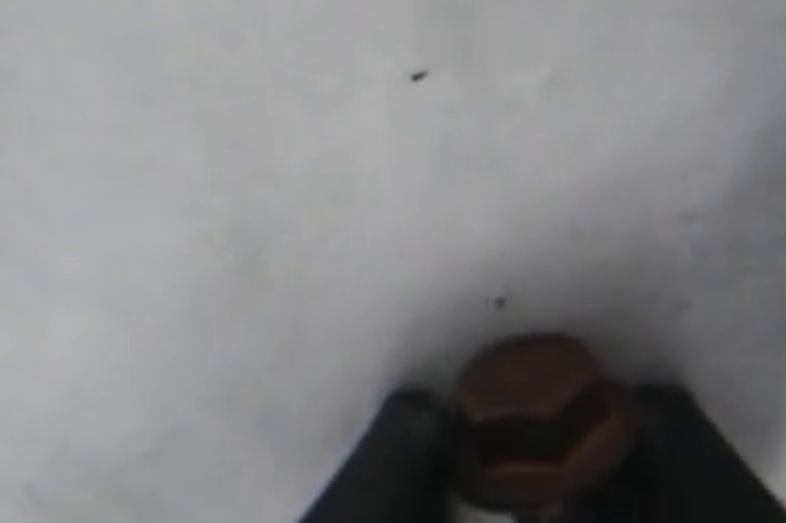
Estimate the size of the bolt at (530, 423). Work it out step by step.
Real size: about 1.7 cm
Opposite edges: (463, 425), (635, 420)
Size in the image = sqrt((635 - 463)^2 + (425 - 420)^2) = 172 px
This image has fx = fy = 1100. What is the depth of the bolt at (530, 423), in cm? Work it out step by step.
Depth = focal length * real size / size in the image = 1100 * 1.7 / 172 = 10.9 cm
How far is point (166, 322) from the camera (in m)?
0.115
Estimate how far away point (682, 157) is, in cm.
10.9
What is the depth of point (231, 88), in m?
0.106
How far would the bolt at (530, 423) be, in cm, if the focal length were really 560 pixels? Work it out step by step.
Depth = focal length * real size / size in the image = 560 * 1.7 / 172 = 5.5 cm
